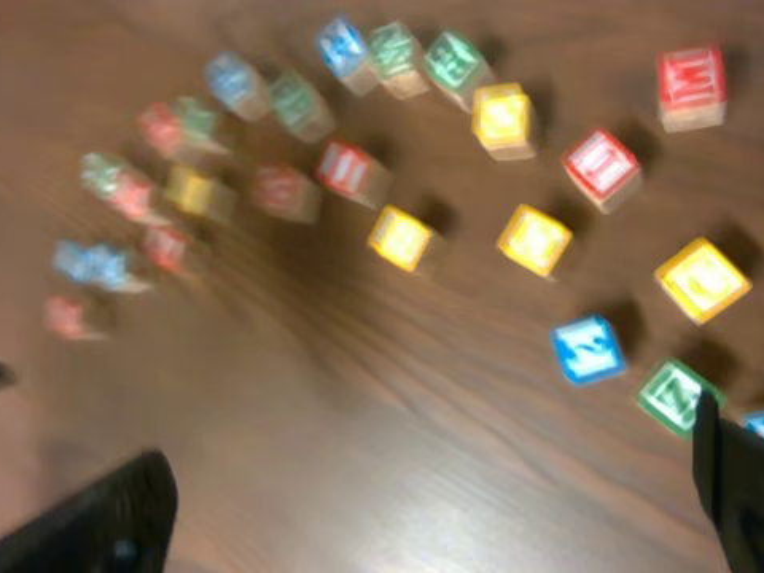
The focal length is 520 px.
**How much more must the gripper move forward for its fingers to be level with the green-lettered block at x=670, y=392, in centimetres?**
14.3 cm.

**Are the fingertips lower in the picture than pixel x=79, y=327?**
Yes.

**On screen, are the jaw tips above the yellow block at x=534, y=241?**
No.

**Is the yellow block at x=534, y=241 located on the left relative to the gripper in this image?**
No.

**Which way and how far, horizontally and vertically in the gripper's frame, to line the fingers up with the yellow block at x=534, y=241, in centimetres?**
Right 6.7 cm / down 3.2 cm.

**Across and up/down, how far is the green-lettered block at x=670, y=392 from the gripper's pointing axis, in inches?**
Right 5.0 in / down 3.4 in.

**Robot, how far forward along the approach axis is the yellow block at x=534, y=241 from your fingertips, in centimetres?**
21.5 cm.

